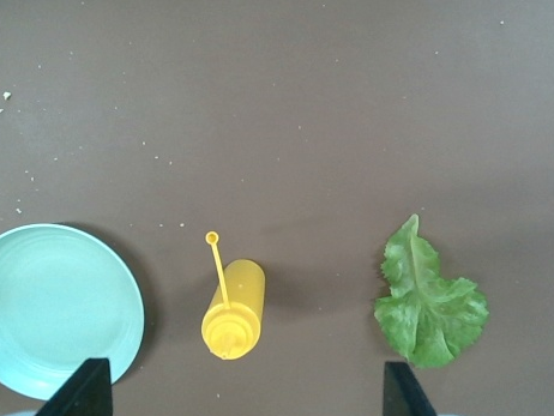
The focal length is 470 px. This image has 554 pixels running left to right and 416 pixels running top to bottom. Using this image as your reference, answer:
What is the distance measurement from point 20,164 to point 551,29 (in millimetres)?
573

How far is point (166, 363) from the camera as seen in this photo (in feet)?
1.734

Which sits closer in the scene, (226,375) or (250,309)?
(250,309)

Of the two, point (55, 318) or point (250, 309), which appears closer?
point (250, 309)

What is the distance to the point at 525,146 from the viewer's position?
1.590ft

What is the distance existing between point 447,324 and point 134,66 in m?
0.433

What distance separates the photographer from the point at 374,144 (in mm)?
487

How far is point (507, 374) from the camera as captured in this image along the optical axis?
0.524 metres

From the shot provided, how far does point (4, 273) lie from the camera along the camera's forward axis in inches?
19.88

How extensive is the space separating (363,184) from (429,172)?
0.233ft

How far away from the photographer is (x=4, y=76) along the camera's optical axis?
1.585ft

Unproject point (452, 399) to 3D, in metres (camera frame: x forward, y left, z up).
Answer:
(0.530, -0.202, -0.221)

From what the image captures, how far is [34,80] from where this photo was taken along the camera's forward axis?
48.3 cm

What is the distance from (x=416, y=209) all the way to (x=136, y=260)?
0.310 meters

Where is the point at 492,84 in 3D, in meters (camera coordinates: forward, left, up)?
(0.476, -0.224, 0.128)

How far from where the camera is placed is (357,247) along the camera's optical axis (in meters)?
0.504

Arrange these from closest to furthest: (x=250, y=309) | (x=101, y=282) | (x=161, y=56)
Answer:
1. (x=250, y=309)
2. (x=161, y=56)
3. (x=101, y=282)

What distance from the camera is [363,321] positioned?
51.7 centimetres

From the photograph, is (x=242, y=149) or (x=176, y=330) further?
(x=176, y=330)

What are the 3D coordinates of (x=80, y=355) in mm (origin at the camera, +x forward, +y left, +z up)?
(523, 220, -166)

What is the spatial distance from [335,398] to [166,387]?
19.4 centimetres

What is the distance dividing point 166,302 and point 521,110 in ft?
1.422

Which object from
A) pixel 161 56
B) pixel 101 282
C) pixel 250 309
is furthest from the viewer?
pixel 101 282
